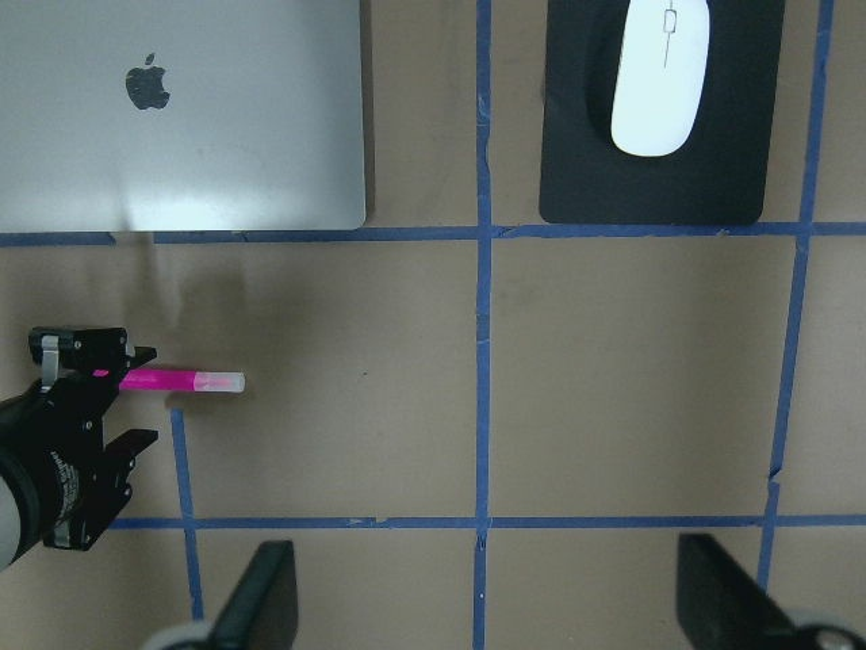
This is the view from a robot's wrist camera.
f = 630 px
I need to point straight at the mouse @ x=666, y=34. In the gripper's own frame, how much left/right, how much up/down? 5.6 in to the right / 8.8 in up
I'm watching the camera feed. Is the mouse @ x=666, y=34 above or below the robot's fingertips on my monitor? above
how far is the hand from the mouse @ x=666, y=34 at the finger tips 15.4 in
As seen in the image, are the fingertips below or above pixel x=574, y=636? above
